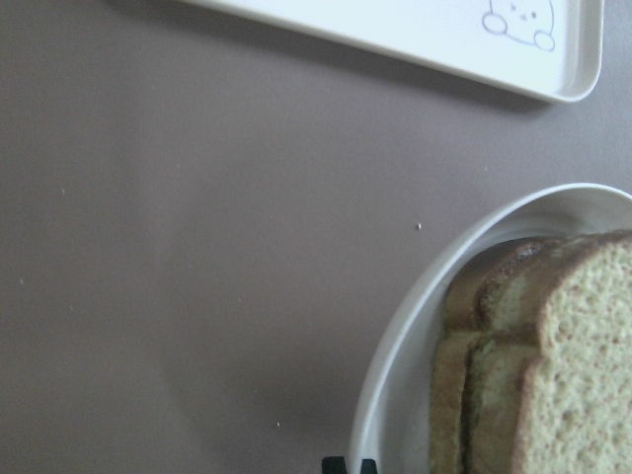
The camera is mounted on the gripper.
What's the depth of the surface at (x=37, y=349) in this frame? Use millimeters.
Its depth is about 185 mm.

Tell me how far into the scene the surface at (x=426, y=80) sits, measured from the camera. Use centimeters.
Depth: 25.4 cm.

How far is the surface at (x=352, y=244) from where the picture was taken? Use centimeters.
I'd estimate 23.7 cm.

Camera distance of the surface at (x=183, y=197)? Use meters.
It's about 0.206 m away.

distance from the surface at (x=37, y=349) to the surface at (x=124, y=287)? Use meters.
Around 0.041 m.

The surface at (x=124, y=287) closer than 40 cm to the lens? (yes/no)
Yes

